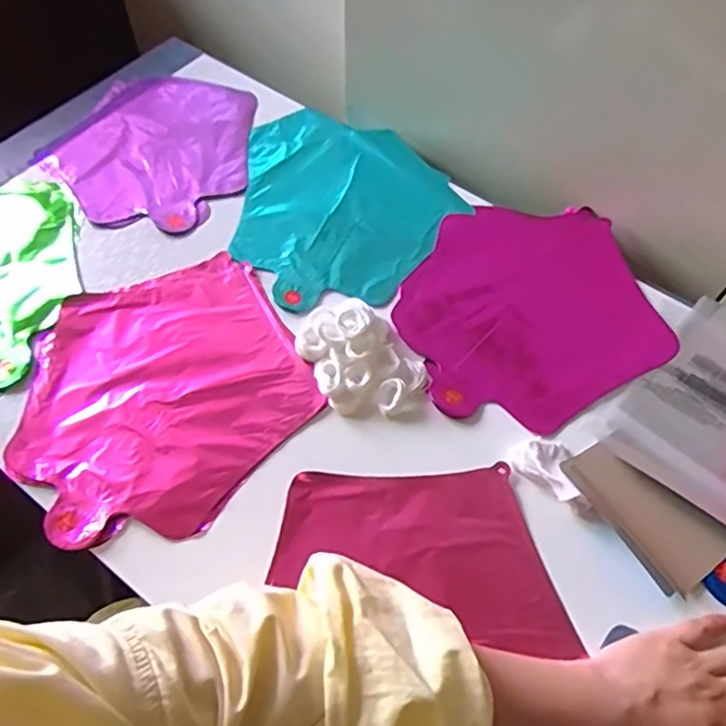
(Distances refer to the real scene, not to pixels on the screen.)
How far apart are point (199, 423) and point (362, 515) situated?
0.150m

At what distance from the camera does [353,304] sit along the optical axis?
0.525m

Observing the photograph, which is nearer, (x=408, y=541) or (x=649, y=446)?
(x=408, y=541)

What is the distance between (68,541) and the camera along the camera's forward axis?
0.442 meters

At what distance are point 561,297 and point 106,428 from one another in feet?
1.353

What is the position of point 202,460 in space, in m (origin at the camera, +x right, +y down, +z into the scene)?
(-0.124, 0.075, 0.476)

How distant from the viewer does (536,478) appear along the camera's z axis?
47.3 cm

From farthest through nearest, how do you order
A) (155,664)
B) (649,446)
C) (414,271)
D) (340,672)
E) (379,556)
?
(414,271)
(649,446)
(379,556)
(340,672)
(155,664)

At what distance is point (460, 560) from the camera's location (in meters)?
0.445

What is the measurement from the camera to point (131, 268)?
1.894 ft

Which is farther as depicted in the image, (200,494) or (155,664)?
(200,494)

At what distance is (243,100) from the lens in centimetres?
71.0

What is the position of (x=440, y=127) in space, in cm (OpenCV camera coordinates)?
(9.5, -28.7, 74.9)

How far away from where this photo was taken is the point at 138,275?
1.875 ft

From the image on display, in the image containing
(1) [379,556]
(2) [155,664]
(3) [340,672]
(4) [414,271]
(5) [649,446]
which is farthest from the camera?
(4) [414,271]

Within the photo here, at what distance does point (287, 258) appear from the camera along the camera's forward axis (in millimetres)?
585

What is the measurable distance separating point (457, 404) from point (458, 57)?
41.9 cm

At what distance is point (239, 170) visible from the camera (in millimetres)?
651

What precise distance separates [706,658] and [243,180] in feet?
1.886

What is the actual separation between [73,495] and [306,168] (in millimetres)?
398

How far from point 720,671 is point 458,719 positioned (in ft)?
0.705

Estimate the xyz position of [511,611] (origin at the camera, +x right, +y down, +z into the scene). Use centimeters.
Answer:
(10.4, 17.4, 43.0)

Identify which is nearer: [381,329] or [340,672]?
[340,672]
